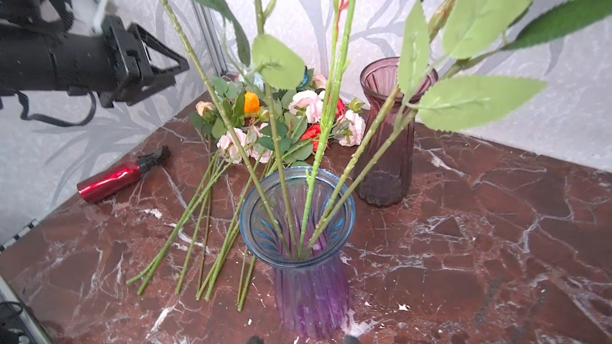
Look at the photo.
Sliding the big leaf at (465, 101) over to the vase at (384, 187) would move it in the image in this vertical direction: down.
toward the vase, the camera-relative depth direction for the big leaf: farther
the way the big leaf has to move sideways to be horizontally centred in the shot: left.
